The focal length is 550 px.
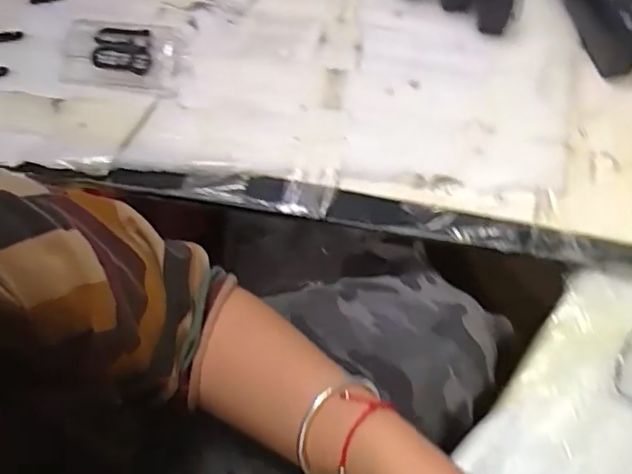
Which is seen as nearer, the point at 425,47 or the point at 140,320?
the point at 140,320

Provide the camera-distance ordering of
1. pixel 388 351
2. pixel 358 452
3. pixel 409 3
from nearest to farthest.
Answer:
pixel 358 452 → pixel 388 351 → pixel 409 3

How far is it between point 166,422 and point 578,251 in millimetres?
311

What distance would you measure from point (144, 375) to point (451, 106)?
309 mm

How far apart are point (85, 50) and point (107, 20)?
1.38 inches

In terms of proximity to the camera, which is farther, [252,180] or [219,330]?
[252,180]

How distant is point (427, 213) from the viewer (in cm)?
40.5

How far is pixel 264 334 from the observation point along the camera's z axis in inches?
13.48

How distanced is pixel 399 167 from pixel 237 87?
15.1cm

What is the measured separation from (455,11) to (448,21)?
0.052 ft

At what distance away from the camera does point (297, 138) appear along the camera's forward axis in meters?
0.429

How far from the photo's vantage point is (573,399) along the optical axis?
1.140ft

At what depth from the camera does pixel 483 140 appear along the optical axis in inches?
17.05

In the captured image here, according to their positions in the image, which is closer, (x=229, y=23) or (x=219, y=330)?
(x=219, y=330)

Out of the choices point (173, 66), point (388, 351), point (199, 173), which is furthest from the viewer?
point (173, 66)

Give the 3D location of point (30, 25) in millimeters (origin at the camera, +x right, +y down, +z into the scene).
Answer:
(-255, -189, 491)

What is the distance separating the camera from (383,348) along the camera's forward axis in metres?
0.375

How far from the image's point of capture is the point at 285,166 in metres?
0.419

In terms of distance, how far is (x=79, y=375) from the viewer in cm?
26.9

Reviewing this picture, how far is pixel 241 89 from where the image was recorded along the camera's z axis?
0.453 m

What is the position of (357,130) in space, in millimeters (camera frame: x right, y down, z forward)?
(32, -84, 435)

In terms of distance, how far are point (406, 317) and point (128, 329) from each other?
0.601 ft

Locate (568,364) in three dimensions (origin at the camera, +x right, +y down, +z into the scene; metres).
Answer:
(0.165, 0.084, 0.359)
